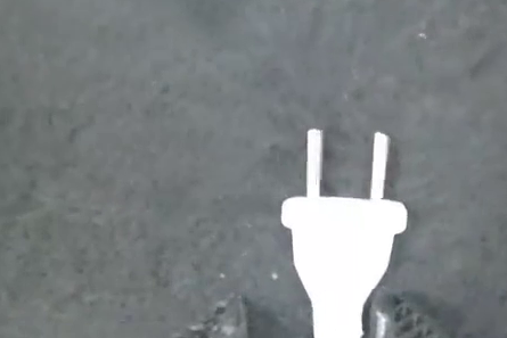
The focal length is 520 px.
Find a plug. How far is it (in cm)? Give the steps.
Position in the image: (342, 235)
Opposite edges: (292, 233), (387, 265)
Apparent size = sqrt((387 - 292)^2 + (265 - 233)^2) = 100 px
Physical size: about 2.1 cm
Distance = focal length * physical size / apparent size = 520 * 2.1 / 100 = 10.9 cm
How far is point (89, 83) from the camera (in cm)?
10.2
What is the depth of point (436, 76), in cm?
10.5
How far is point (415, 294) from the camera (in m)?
0.119
